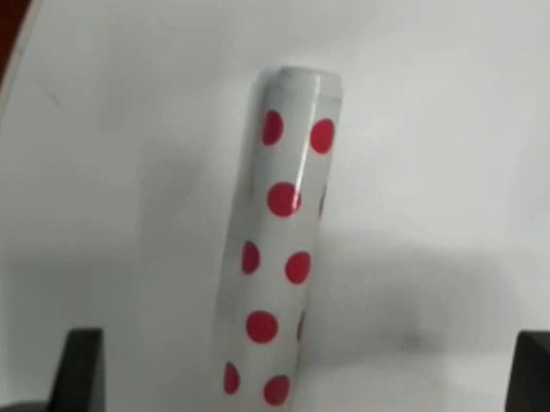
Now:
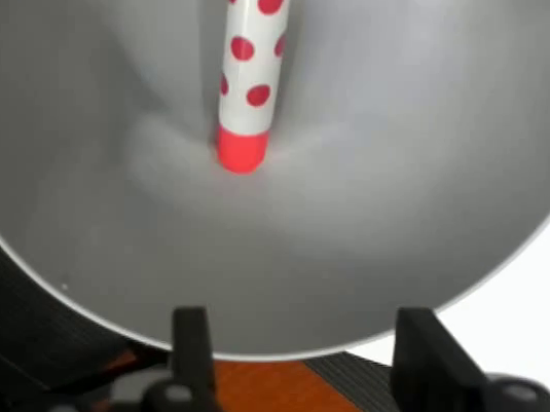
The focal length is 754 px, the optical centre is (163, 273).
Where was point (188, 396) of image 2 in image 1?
on the gripper
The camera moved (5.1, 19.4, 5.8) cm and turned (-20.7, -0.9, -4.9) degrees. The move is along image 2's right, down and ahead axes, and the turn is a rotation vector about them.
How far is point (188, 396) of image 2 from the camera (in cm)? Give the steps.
Match in image 1: it moves with the camera, so can't triangulate
Depth by eye ~ 12.5 cm
